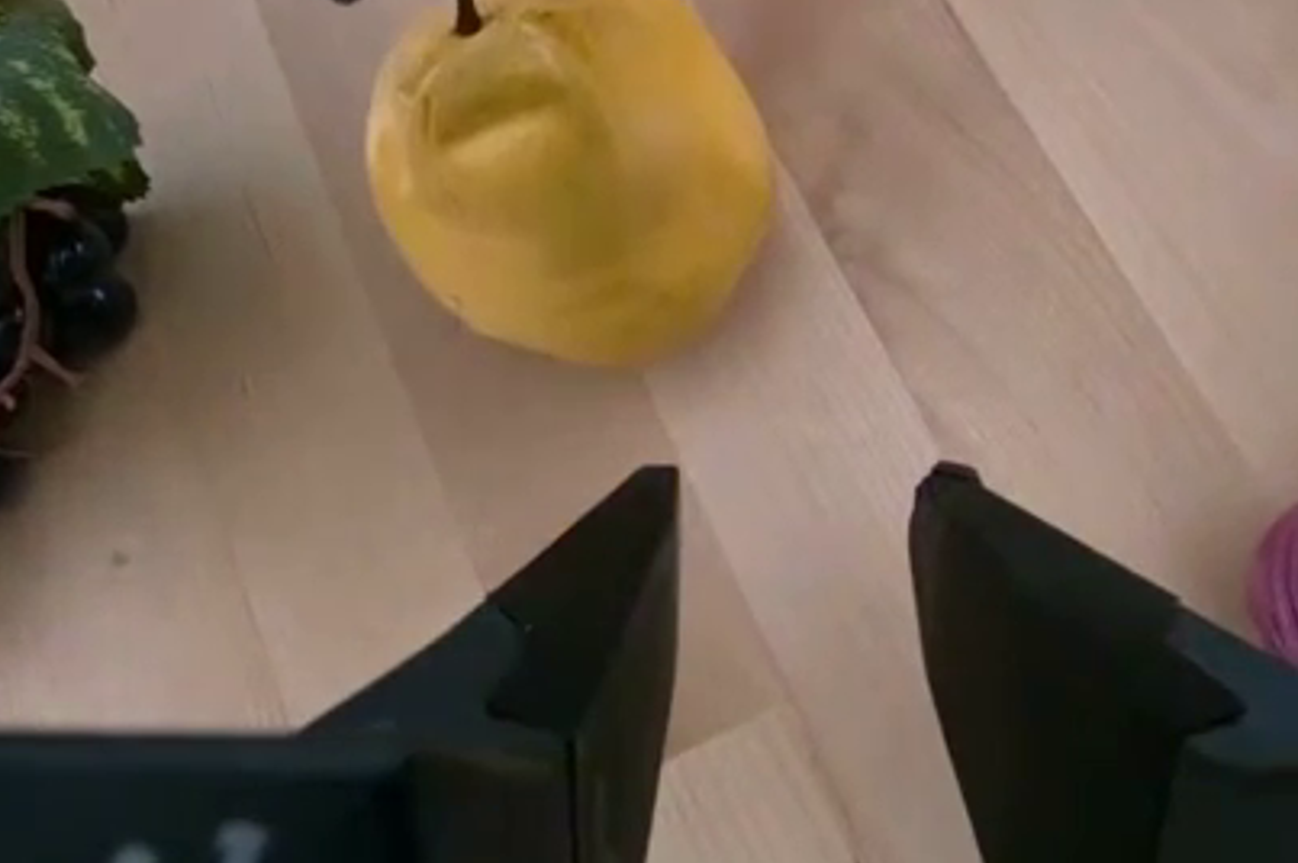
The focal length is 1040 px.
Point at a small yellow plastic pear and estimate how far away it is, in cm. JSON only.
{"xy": [568, 156], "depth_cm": 16.9}
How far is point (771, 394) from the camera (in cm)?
20.9
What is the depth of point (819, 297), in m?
0.212
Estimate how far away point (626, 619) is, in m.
0.068
